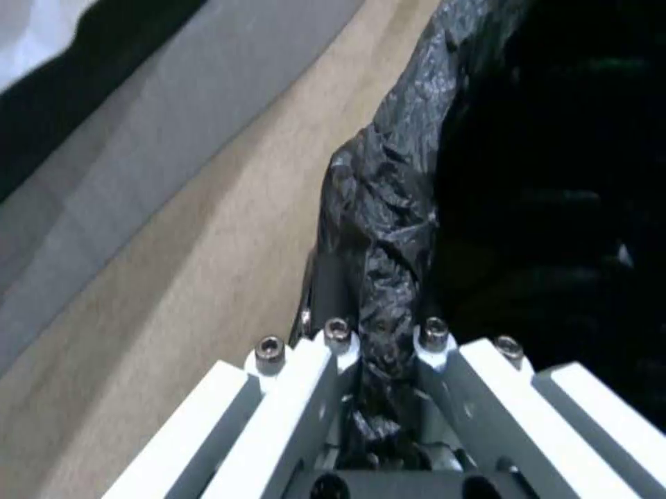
Looking at this photo, what's the depth of the spot at [32, 413]? -> roughly 0.413 m
If you measured from the camera, would the spot at [5, 37] or the spot at [363, 168] be closer? -> the spot at [363, 168]
Find the depth of the spot at [42, 178]. -> roughly 0.382 m
Can you tell me whether the spot at [185, 351] or the spot at [175, 190] is closer to the camera? -> the spot at [185, 351]
From this vantage point, how far off is the spot at [126, 266]? -> roughly 0.505 m
Find the distance between the spot at [32, 413] and the spot at [175, 190]. -> roughly 0.291 m
